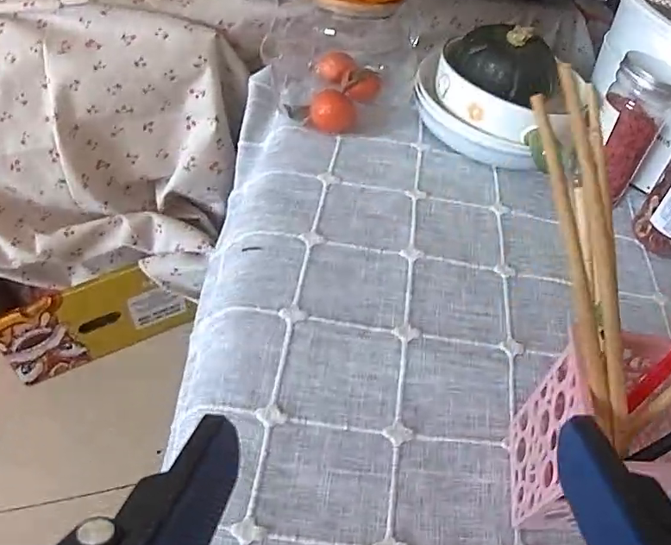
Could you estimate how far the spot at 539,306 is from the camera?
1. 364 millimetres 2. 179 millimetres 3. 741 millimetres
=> 1. 364 millimetres
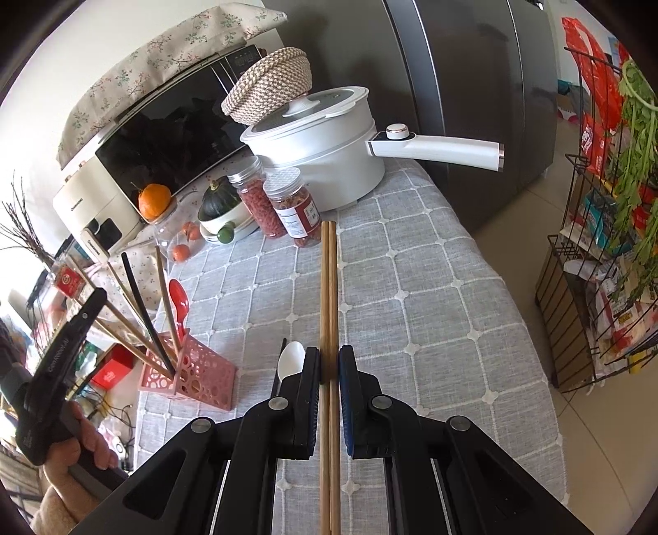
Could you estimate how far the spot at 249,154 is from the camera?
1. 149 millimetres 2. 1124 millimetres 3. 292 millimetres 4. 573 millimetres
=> 4. 573 millimetres
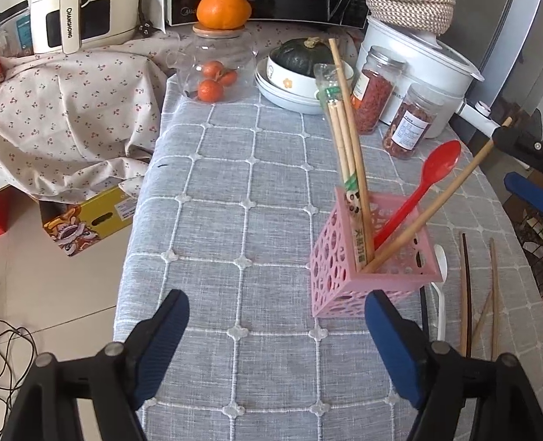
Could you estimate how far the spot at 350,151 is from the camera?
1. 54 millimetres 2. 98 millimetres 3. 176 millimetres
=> 3. 176 millimetres
